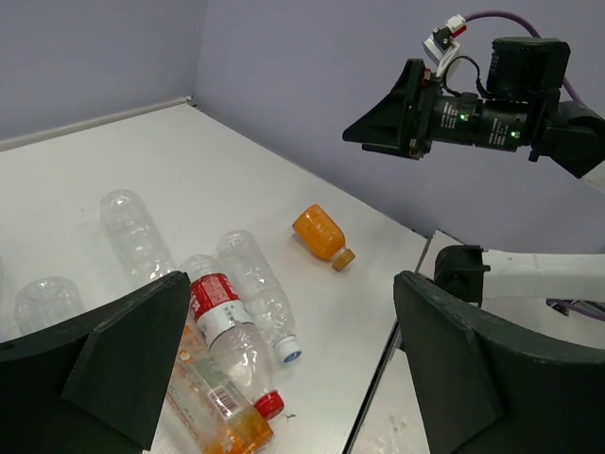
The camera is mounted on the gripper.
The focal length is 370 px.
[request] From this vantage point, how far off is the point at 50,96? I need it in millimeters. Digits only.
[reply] 677
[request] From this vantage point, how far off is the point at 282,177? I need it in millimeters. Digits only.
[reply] 826
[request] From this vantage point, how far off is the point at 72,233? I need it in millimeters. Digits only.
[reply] 526
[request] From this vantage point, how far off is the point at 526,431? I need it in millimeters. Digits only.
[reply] 63
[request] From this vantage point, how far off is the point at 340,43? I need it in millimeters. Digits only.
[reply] 781
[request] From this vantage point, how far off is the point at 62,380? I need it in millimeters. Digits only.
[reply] 72
